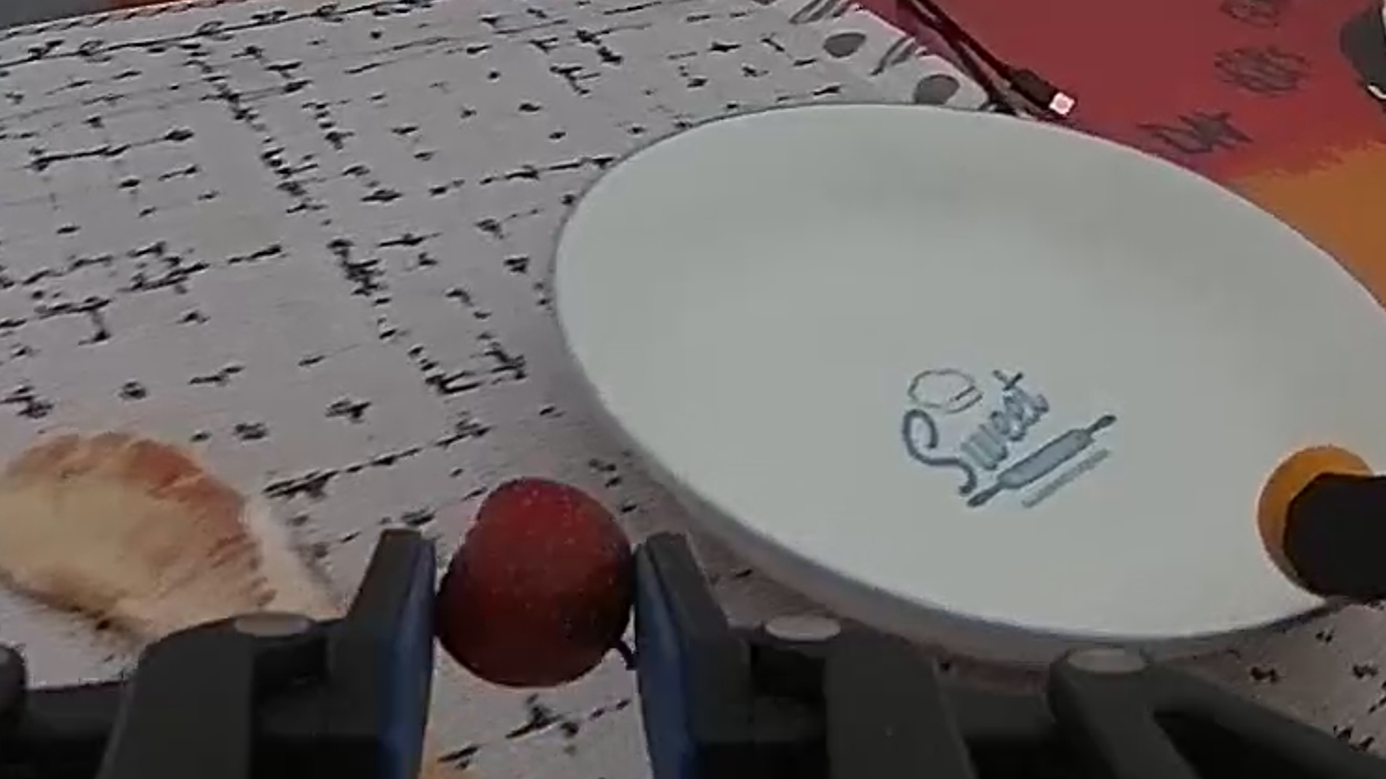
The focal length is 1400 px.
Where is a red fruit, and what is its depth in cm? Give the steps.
Position in the image: (531, 604)
Opposite edges: (492, 682), (590, 497)
Apparent size = √((590 − 492)² + (682 − 497)²) = 209 px
Real size ≈ 2.1 cm
Distance = focal length × real size ÷ apparent size = 1400 × 2.1 ÷ 209 = 14.1 cm
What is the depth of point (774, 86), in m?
0.478
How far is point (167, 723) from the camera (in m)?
0.084
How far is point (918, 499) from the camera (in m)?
0.287
